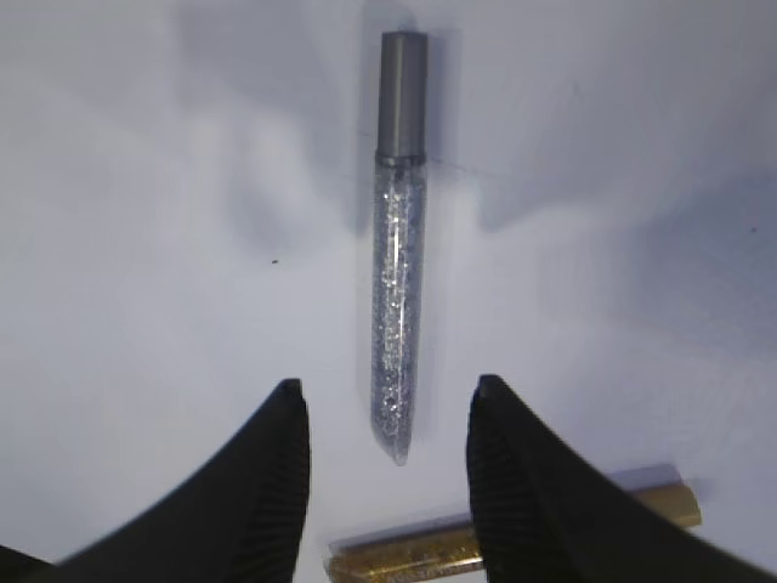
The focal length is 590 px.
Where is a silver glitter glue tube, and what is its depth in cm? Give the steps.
Position in the image: (396, 281)
Endpoints: (373, 247), (423, 248)
Apparent span = sqrt((423 - 373)**2 + (248 - 247)**2) = 50 px
Physical span ~ 1.4 cm
Depth = focal length * physical span / apparent span = 590 * 1.4 / 50 = 16.5 cm
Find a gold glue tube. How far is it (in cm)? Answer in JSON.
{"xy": [435, 554], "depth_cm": 21.1}
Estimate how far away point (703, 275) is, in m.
0.176
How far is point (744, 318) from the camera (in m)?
0.180
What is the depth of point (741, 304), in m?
0.178
